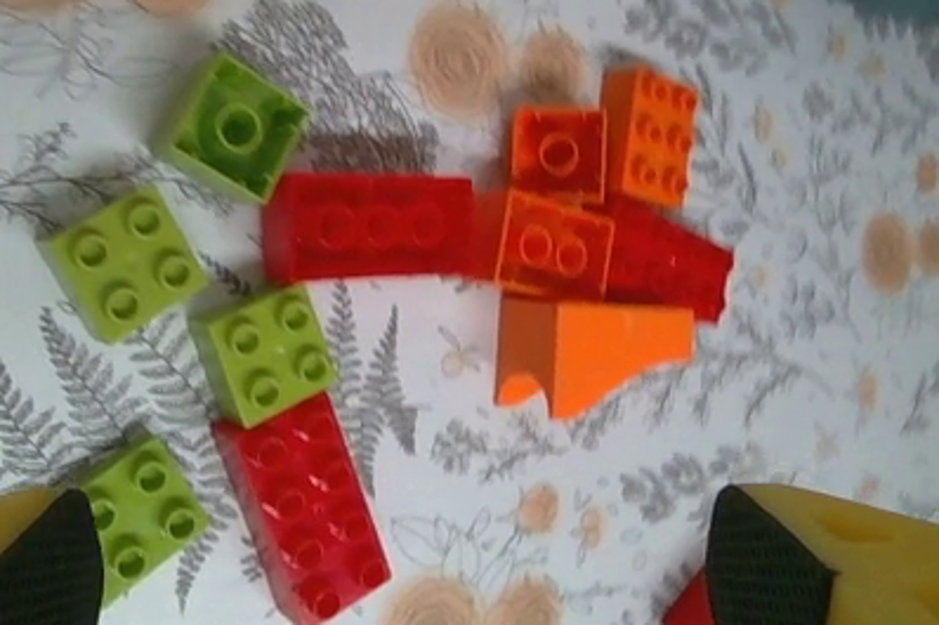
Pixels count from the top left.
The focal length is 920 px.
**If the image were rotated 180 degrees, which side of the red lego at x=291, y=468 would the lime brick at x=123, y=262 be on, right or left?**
right

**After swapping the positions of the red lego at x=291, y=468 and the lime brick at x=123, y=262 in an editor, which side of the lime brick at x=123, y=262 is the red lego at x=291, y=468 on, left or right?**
left

